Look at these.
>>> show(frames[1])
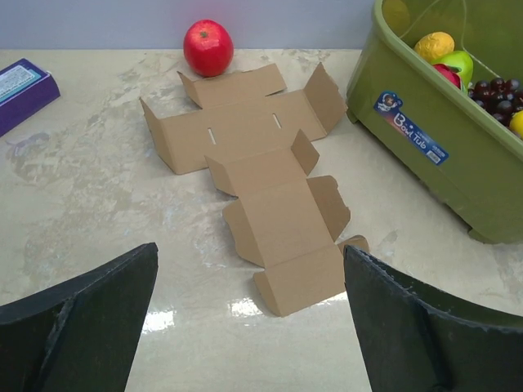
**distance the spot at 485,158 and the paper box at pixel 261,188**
About 27.1 centimeters

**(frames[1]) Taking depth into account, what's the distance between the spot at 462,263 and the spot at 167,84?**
About 50.9 centimeters

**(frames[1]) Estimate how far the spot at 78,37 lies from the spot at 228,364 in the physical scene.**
About 51.8 centimeters

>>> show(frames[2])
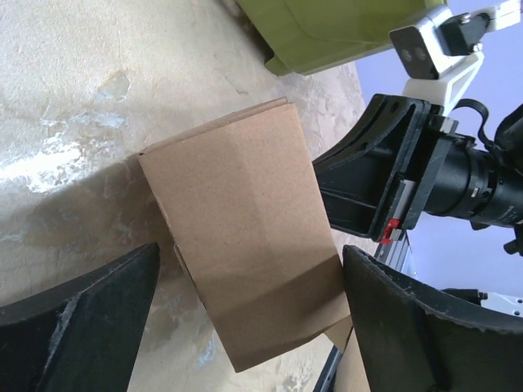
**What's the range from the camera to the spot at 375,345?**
About 10.4 centimeters

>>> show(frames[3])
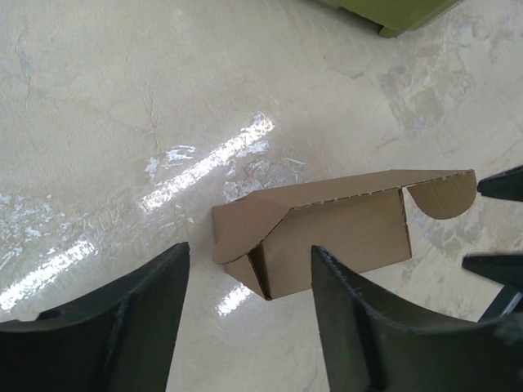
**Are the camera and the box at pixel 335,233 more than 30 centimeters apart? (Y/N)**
N

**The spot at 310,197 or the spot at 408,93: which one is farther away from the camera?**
The spot at 408,93

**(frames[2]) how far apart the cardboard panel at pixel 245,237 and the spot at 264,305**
About 3.2 centimeters

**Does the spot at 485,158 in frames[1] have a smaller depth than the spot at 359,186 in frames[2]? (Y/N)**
N

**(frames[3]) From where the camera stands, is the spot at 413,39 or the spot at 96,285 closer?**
The spot at 96,285

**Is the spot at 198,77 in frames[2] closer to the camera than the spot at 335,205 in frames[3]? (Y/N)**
N

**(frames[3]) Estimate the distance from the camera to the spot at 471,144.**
About 39.0 centimeters

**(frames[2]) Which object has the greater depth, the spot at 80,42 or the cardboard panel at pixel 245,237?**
The spot at 80,42

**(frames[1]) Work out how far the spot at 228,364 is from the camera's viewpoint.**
About 34.4 centimeters

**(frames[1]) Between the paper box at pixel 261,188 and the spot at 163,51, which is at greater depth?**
The spot at 163,51

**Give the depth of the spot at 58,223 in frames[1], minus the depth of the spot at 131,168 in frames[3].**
12.4 centimeters

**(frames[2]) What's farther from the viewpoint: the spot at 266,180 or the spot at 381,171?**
The spot at 381,171

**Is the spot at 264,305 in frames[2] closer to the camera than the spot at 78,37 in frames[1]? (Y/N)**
Y

